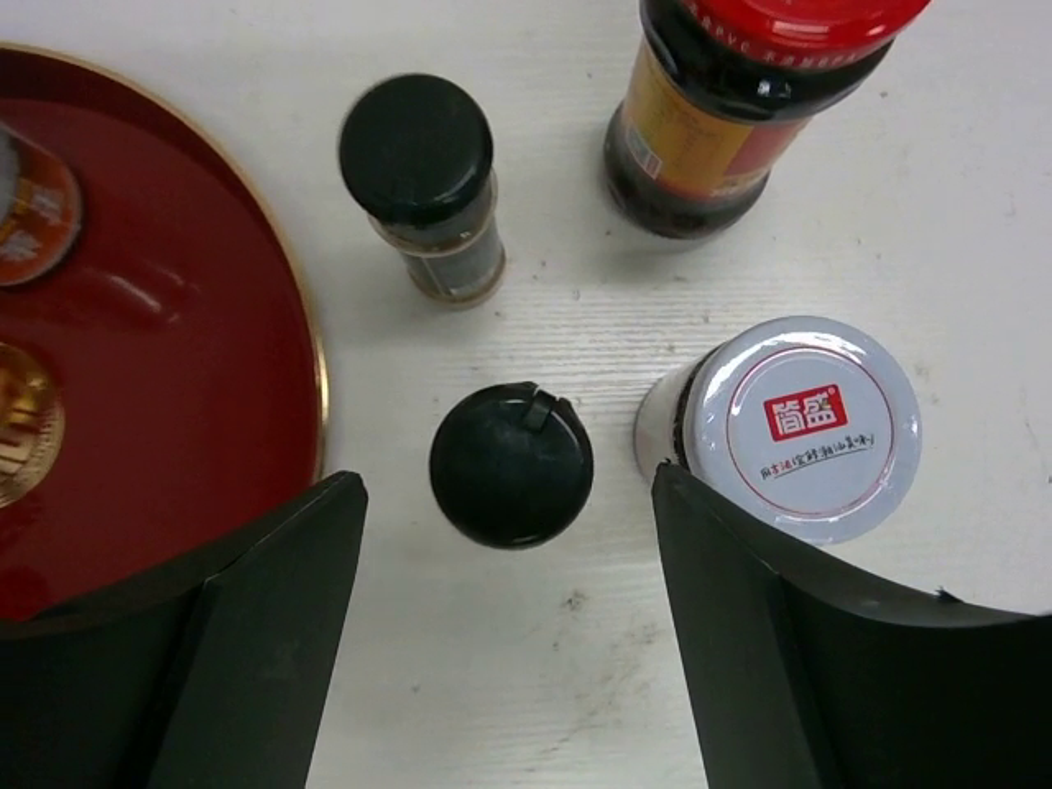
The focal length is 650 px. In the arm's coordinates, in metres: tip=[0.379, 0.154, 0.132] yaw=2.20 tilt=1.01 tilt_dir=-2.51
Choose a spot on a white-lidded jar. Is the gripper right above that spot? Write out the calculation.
White-lidded jar: at (798, 418)
Going straight down, the gripper lands at: (508, 484)
Offset right in the picture: about 0.077 m
Offset up in the picture: about 0.017 m
Picture right, in the arm's axes = (cos(yaw), sin(yaw)) = (cos(2.20), sin(2.20)) = (-0.589, 0.808)
Picture up, in the arm's axes = (-sin(yaw), cos(yaw)) = (-0.808, -0.589)
Move = offset right * picture right + offset up * picture up = 0.077 * (-0.589, 0.808) + 0.017 * (-0.808, -0.589) = (-0.059, 0.052) m
Goal = tip + move = (0.379, 0.154) + (-0.059, 0.052) = (0.320, 0.206) m
Distance to move = sqrt((-0.059)^2 + 0.052^2) = 0.079 m
Lined up (within 0.02 m)? 0.079 >= 0.02, so no
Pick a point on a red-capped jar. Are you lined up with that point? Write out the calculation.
Red-capped jar: at (732, 74)
Going straight down, the gripper lands at: (508, 484)
Offset right in the picture: about 0.057 m
Offset up in the picture: about 0.098 m
Picture right, in the arm's axes = (cos(yaw), sin(yaw)) = (cos(2.20), sin(2.20)) = (-0.589, 0.808)
Picture up, in the arm's axes = (-sin(yaw), cos(yaw)) = (-0.808, -0.589)
Move = offset right * picture right + offset up * picture up = 0.057 * (-0.589, 0.808) + 0.098 * (-0.808, -0.589) = (-0.113, -0.012) m
Goal = tip + move = (0.379, 0.154) + (-0.113, -0.012) = (0.266, 0.142) m
Distance to move = sqrt((-0.113)^2 + (-0.012)^2) = 0.114 m
Lined up (within 0.02 m)? 0.114 >= 0.02, so no
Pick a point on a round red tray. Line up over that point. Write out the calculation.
Round red tray: at (170, 336)
Going straight down, the gripper lands at: (508, 484)
Offset right in the picture: about -0.142 m
Offset up in the picture: about 0.063 m
Picture right, in the arm's axes = (cos(yaw), sin(yaw)) = (cos(2.20), sin(2.20)) = (-0.589, 0.808)
Picture up, in the arm's axes = (-sin(yaw), cos(yaw)) = (-0.808, -0.589)
Move = offset right * picture right + offset up * picture up = -0.142 * (-0.589, 0.808) + 0.063 * (-0.808, -0.589) = (0.033, -0.152) m
Goal = tip + move = (0.379, 0.154) + (0.033, -0.152) = (0.412, 0.002) m
Distance to move = sqrt(0.033^2 + (-0.152)^2) = 0.156 m
Lined up already (within 0.02 m)? 0.156 >= 0.02, so no
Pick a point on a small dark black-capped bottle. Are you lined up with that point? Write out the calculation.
Small dark black-capped bottle: at (415, 138)
Going straight down, the gripper lands at: (508, 484)
Offset right in the picture: about -0.023 m
Offset up in the picture: about 0.089 m
Picture right, in the arm's axes = (cos(yaw), sin(yaw)) = (cos(2.20), sin(2.20)) = (-0.589, 0.808)
Picture up, in the arm's axes = (-sin(yaw), cos(yaw)) = (-0.808, -0.589)
Move = offset right * picture right + offset up * picture up = -0.023 * (-0.589, 0.808) + 0.089 * (-0.808, -0.589) = (-0.058, -0.071) m
Goal = tip + move = (0.379, 0.154) + (-0.058, -0.071) = (0.321, 0.083) m
Distance to move = sqrt((-0.058)^2 + (-0.071)^2) = 0.092 m
Lined up (within 0.02 m)? 0.092 >= 0.02, so no
